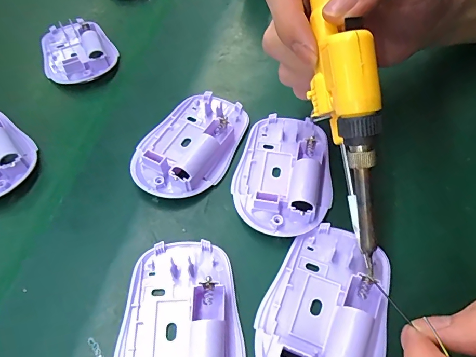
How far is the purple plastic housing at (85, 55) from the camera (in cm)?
32.3
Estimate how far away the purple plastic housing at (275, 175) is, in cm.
23.8
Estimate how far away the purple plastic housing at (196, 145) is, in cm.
25.2
